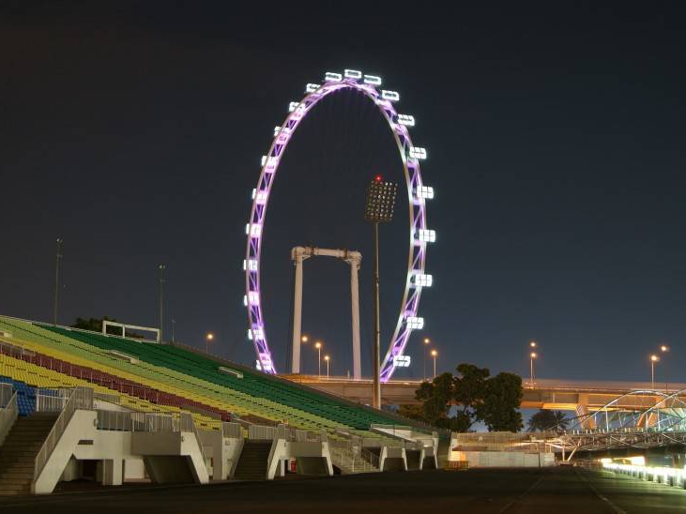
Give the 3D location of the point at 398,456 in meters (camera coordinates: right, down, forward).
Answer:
(3.25, 11.70, 61.80)

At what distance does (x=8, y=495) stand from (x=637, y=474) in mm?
36000

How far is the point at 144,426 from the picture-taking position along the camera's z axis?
34476mm

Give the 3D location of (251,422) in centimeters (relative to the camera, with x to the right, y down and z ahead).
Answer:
(-434, 782, 4963)

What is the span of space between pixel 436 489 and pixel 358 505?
1072 cm

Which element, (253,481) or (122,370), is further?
(122,370)

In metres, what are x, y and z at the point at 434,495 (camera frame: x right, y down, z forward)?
(2.44, 6.40, 28.24)

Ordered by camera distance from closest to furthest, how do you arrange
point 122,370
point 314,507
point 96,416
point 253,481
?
1. point 314,507
2. point 96,416
3. point 253,481
4. point 122,370

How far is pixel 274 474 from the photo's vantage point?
43.0 metres

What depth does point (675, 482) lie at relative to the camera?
3990 centimetres

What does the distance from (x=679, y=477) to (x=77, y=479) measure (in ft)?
70.8

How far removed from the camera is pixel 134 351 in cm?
6477

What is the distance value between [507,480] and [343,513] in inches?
978

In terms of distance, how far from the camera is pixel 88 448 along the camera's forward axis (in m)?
30.7

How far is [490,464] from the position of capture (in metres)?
79.8

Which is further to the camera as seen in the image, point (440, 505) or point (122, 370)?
point (122, 370)

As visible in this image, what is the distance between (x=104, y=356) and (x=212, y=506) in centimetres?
3657

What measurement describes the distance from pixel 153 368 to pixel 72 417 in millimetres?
30193

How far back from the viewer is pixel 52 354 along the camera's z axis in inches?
1929

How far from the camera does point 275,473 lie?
4475cm

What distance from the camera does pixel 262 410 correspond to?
57.0m

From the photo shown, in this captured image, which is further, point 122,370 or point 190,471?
point 122,370

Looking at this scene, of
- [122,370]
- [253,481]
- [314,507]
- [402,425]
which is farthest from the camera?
[402,425]
